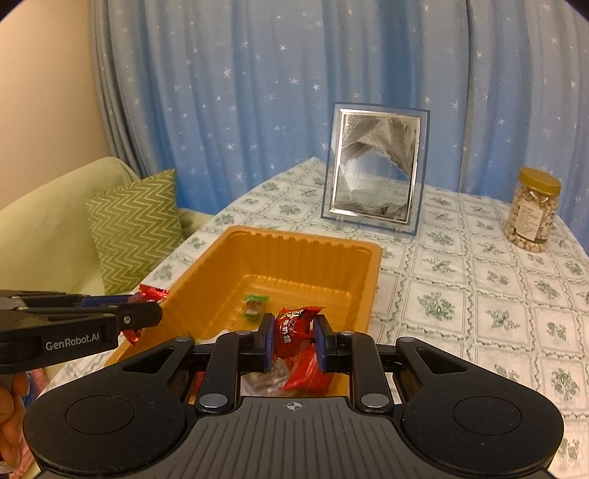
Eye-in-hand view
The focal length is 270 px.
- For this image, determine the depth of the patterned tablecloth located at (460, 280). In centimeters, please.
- 34.4 cm
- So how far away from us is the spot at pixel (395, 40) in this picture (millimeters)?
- 537 mm
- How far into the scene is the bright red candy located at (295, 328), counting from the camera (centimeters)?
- 13.0 cm
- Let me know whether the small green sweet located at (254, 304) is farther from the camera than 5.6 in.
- yes
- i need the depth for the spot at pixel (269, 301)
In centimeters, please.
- 35.5 cm
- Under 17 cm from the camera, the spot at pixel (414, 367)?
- yes
